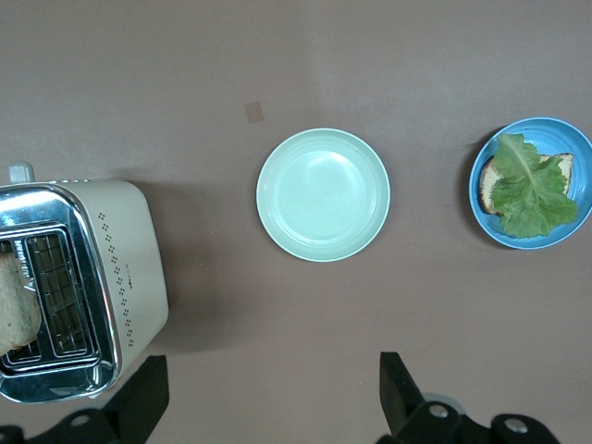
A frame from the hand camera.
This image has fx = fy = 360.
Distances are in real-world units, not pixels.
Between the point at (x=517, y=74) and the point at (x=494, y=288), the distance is 33.3 centimeters.
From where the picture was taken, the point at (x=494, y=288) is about 58.2 centimeters away.
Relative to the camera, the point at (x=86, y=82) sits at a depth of 52.9 centimeters.
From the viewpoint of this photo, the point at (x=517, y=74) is 53.4 centimeters away.
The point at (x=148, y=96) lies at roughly 53.3 centimeters from the camera.
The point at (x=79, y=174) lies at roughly 54.8 centimeters from the camera.
